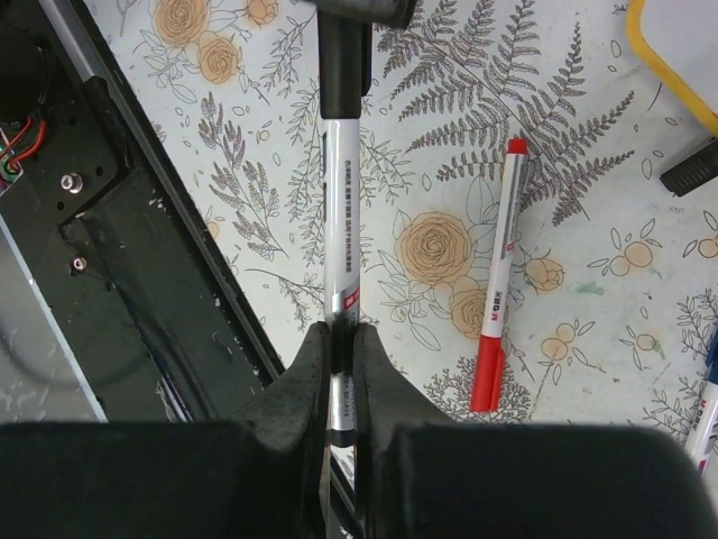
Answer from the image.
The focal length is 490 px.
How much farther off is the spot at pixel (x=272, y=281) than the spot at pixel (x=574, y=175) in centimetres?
4.8 cm
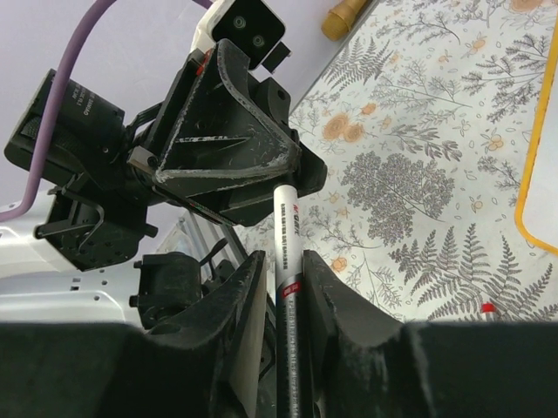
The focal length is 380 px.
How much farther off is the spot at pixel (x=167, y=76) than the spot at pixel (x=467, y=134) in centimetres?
23.4 cm
